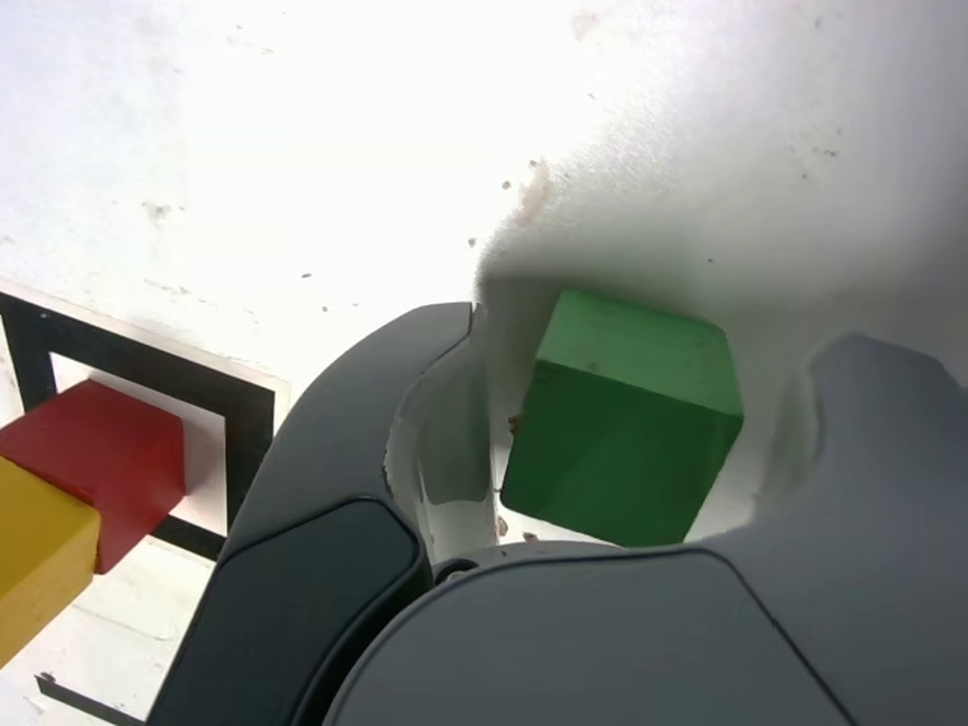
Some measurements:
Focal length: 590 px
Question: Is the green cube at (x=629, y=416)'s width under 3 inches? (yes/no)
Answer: Yes

